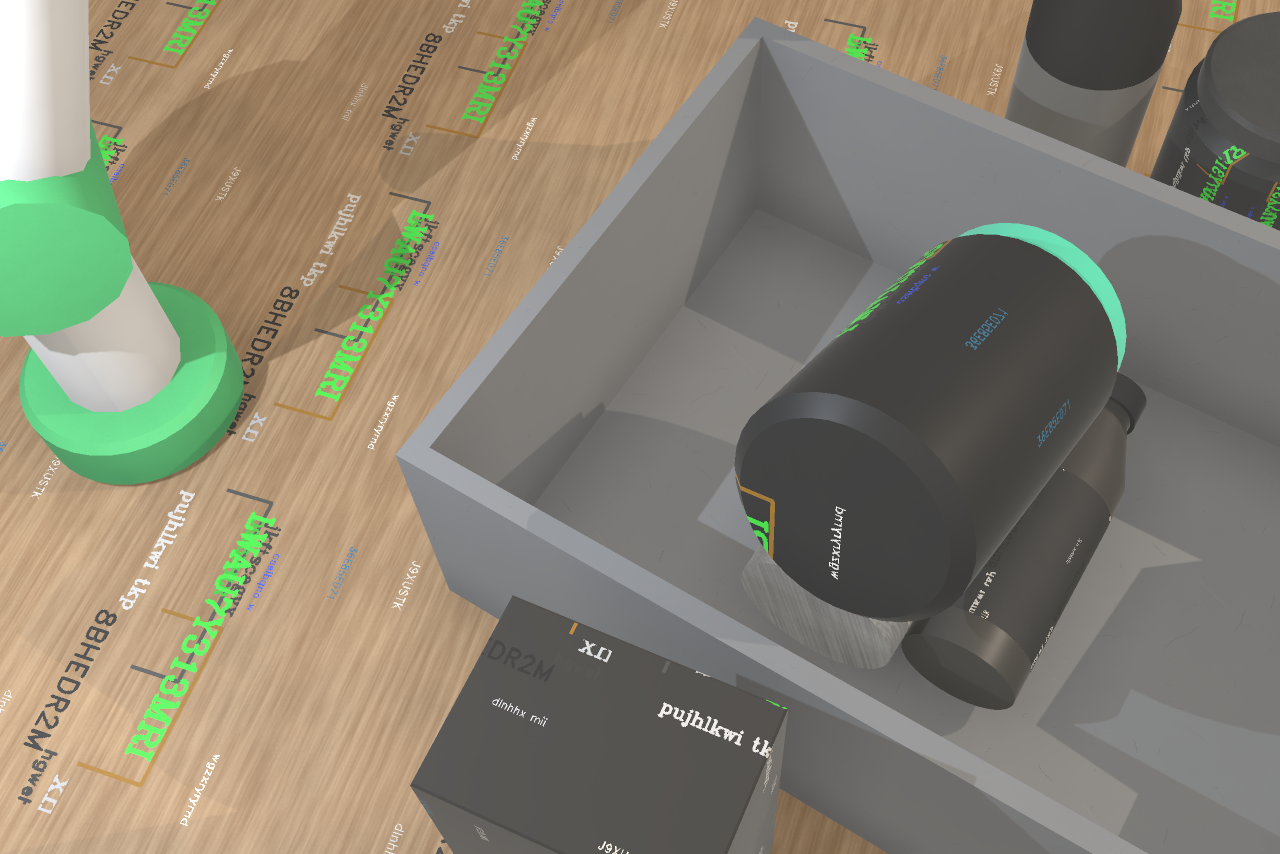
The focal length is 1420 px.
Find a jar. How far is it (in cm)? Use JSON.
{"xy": [932, 422], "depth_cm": 44.0}
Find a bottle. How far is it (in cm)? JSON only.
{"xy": [1030, 570], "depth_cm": 56.0}
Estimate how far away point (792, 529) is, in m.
0.480
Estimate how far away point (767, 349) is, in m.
0.677
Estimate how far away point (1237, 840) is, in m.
0.550
